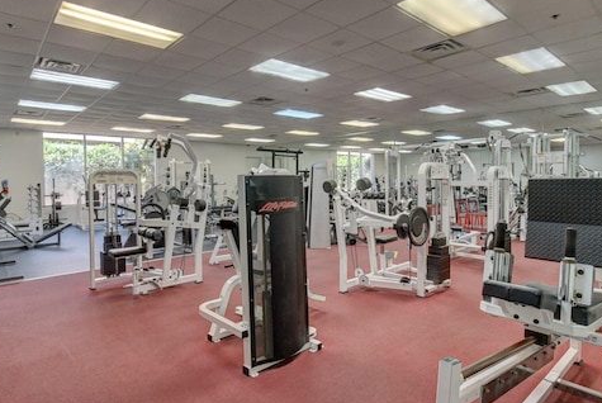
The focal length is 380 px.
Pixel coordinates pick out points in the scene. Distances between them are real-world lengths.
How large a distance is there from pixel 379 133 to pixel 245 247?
10213 mm

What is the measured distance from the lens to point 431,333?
10.8 feet

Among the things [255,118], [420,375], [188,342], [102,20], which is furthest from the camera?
[255,118]

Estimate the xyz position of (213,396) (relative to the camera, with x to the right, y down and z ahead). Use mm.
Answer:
(-541, 1192, 2335)

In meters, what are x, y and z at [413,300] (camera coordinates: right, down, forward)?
(1.22, 1.07, 4.19)

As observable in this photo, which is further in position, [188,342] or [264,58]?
[264,58]

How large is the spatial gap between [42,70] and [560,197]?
239 inches

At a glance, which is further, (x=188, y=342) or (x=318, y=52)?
(x=318, y=52)

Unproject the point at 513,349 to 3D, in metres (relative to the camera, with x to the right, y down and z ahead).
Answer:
(0.98, 0.68, 1.82)

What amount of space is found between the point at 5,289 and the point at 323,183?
4.15 metres

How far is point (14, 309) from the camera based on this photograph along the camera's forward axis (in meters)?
3.87

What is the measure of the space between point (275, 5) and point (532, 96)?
19.9ft

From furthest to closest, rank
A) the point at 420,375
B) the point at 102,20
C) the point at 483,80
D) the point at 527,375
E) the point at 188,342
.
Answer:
the point at 483,80
the point at 102,20
the point at 188,342
the point at 420,375
the point at 527,375

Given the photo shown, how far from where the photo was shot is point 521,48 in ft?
15.5

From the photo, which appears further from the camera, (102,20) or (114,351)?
(102,20)

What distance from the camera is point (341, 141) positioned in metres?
14.1

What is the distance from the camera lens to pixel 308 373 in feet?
8.61

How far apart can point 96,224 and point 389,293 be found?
965 cm

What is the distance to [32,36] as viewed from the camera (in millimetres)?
3892

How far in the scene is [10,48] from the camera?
421 centimetres

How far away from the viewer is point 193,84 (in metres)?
5.95

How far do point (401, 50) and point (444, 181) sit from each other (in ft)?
5.71

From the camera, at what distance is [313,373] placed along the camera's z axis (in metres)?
2.62
